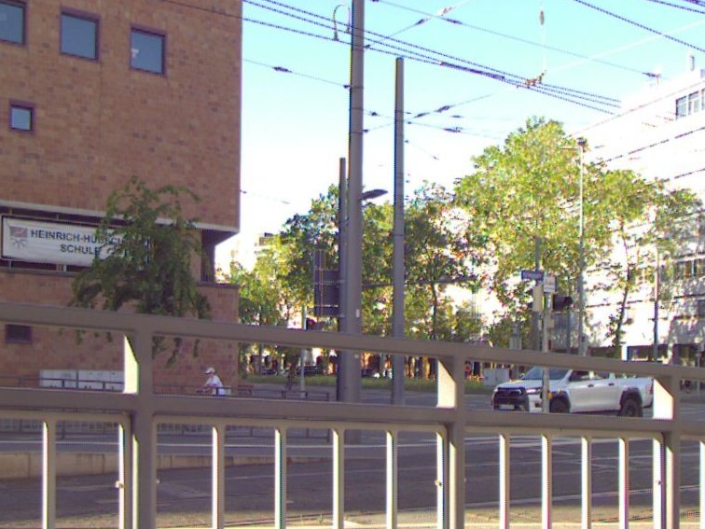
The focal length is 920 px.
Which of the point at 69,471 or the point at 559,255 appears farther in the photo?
the point at 559,255

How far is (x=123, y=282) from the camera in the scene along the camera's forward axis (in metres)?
25.6

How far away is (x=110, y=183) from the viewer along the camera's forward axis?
25.7 meters

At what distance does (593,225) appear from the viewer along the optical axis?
6825cm

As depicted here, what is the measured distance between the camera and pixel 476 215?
6331 centimetres

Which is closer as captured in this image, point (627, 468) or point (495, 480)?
point (495, 480)

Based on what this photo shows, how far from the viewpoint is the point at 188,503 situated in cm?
866

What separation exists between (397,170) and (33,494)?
2345cm

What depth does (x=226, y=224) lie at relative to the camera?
3440 cm

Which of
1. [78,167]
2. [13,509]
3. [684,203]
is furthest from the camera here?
[684,203]

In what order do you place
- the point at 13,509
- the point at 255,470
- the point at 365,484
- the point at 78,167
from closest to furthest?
1. the point at 13,509
2. the point at 365,484
3. the point at 255,470
4. the point at 78,167

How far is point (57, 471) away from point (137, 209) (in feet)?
55.5

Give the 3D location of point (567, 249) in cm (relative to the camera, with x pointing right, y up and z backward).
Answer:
(1477, 90, -6573)

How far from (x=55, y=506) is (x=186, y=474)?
2796mm

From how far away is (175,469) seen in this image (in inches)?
452

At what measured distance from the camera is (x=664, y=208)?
221ft

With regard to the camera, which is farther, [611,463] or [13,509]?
[611,463]

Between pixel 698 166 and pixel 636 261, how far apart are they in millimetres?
14948

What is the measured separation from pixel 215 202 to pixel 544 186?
40.0 m

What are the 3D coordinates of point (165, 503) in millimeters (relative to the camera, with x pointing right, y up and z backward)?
(-1817, -2222, -8633)

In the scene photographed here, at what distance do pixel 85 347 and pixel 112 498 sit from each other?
73.9ft

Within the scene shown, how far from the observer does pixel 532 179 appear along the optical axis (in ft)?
220

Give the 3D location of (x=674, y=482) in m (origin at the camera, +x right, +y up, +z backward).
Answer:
(3.85, -2.54, -11.23)
